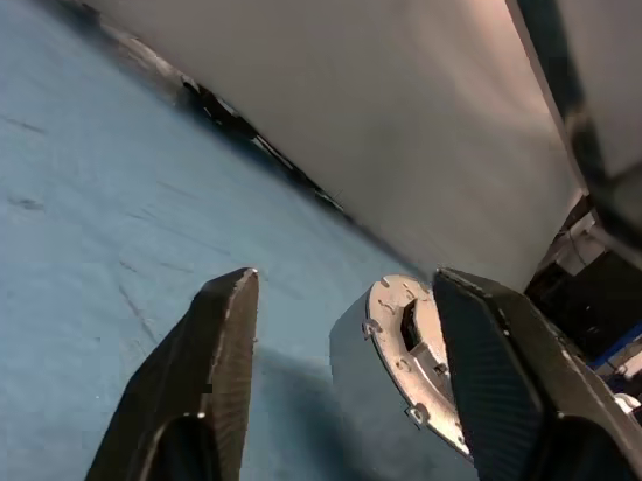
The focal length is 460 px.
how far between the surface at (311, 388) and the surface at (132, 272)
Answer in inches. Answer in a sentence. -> The vector from the surface at (311, 388) to the surface at (132, 272) has a length of 4.1 inches.
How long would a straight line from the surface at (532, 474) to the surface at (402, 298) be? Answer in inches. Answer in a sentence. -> The 3D distance between the surface at (532, 474) and the surface at (402, 298) comes to 6.2 inches.
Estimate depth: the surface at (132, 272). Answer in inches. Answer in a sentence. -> The range from the camera to the surface at (132, 272) is 7.6 inches.
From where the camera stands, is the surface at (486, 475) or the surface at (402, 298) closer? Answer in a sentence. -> Checking the surface at (486, 475) against the surface at (402, 298), the one with less depth is the surface at (486, 475).
